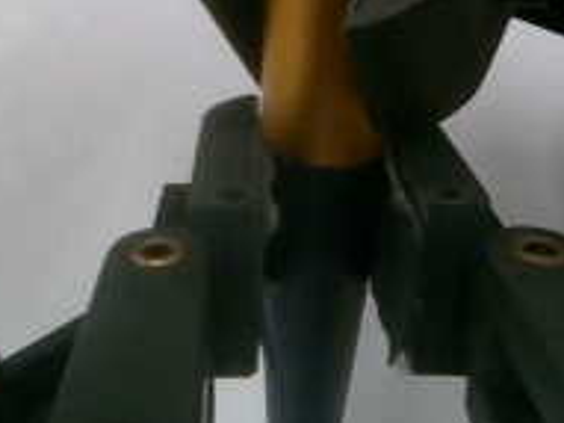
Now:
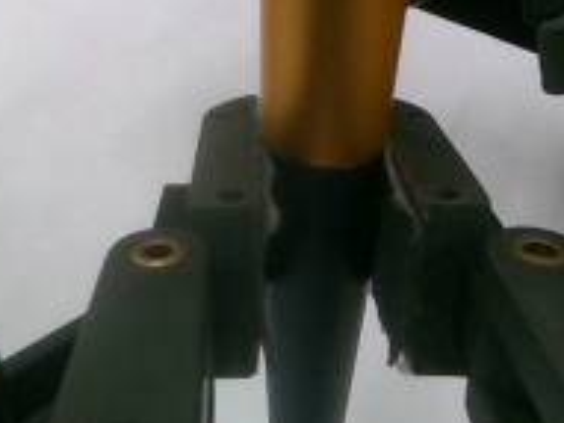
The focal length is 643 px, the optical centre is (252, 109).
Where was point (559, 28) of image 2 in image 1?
moved
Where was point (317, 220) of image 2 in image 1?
on the gripper
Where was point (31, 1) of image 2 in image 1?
out of view
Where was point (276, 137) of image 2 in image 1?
on the gripper
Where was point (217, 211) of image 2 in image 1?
on the gripper
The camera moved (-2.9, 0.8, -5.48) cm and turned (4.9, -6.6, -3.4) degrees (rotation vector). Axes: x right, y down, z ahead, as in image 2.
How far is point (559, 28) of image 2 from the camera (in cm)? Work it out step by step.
Same point in image 1: it moved, so can't triangulate
Depth ≈ 17.9 cm
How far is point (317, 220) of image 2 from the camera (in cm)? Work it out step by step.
Same point in image 1: it moves with the camera, so can't triangulate
Depth ≈ 7.8 cm
